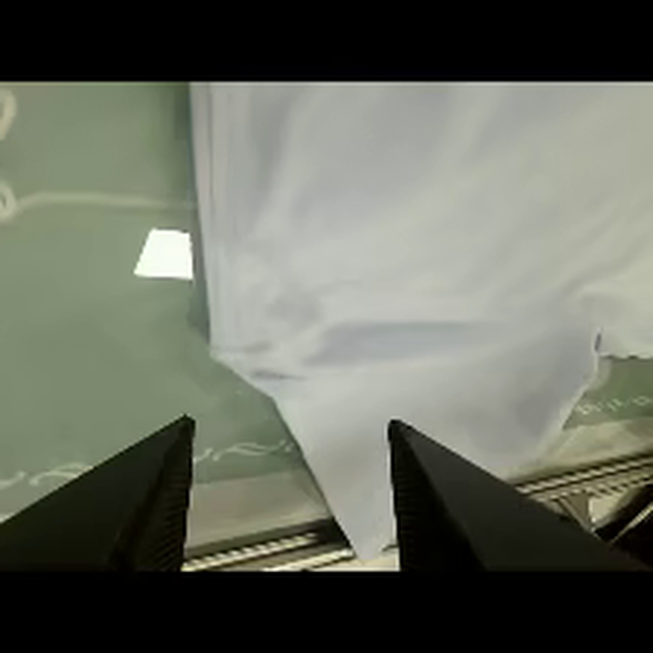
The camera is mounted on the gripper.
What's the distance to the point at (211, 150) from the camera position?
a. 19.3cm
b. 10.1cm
a
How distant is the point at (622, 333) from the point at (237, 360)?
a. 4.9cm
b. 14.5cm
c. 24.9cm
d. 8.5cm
c
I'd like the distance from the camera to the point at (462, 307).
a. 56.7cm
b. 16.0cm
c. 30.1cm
c
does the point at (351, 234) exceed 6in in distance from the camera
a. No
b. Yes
b
